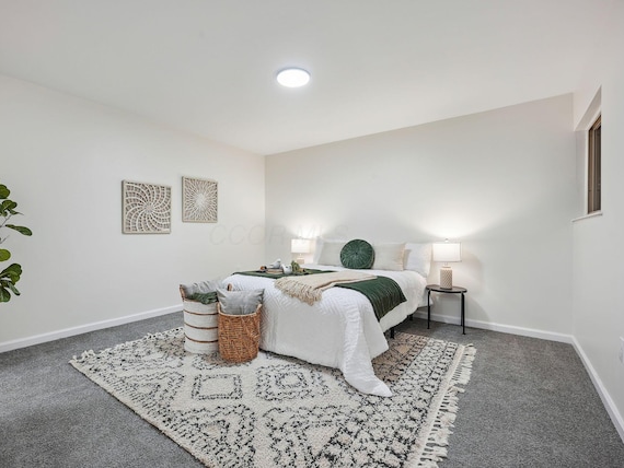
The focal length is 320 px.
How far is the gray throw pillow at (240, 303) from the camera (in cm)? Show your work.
Opposite edges: (218, 301), (262, 302)
Real size ≈ 36.9 cm
Size in the image = √((262 - 218)² + (302 - 301)²) = 44 px
Distance = focal length × real size / size in the image = 320 × 36.9 / 44 = 268.4 cm
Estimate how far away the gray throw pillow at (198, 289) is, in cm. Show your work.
Opposite edges: (180, 291), (222, 284)
Real size ≈ 38.6 cm
Size in the image = √((222 - 180)² + (291 - 284)²) = 43 px
Distance = focal length × real size / size in the image = 320 × 38.6 / 43 = 287.3 cm
